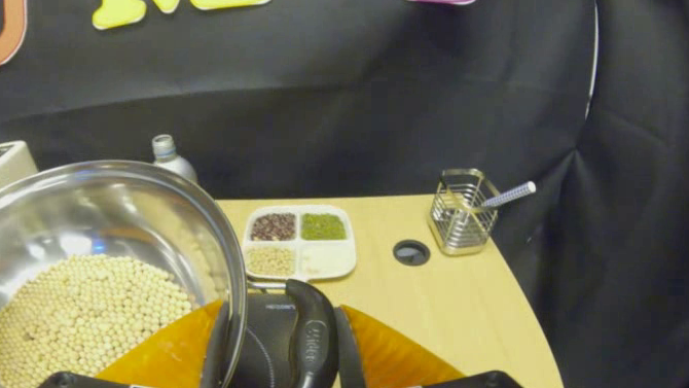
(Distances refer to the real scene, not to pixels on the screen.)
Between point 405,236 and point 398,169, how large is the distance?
0.24 metres

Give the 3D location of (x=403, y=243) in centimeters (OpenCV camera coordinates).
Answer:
(9.0, 8.3, 48.4)

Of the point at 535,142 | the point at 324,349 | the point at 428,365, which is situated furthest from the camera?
the point at 535,142

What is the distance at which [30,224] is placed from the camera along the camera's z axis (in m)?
0.18

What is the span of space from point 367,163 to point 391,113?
0.13m

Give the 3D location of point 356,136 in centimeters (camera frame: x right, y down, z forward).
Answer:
(2.6, -12.8, 64.7)

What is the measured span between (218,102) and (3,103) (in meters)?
0.56

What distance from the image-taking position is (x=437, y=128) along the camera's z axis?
654 mm

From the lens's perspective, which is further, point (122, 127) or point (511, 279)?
point (122, 127)

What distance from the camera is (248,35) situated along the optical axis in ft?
1.67

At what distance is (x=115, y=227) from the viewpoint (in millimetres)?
210

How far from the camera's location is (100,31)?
0.43m

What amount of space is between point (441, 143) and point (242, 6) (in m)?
0.50

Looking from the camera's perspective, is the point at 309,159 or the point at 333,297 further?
the point at 309,159

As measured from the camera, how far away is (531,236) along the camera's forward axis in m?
0.86

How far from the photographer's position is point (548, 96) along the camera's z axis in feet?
2.02

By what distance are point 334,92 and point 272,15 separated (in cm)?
19.8

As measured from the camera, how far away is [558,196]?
0.77 meters

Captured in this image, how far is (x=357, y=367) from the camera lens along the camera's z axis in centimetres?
9.3

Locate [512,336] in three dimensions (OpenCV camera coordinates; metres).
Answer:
(0.221, 0.198, 0.339)

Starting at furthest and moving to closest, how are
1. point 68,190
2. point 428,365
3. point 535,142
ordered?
point 535,142 → point 68,190 → point 428,365

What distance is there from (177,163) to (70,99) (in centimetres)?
42.3

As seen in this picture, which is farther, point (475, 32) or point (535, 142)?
point (535, 142)
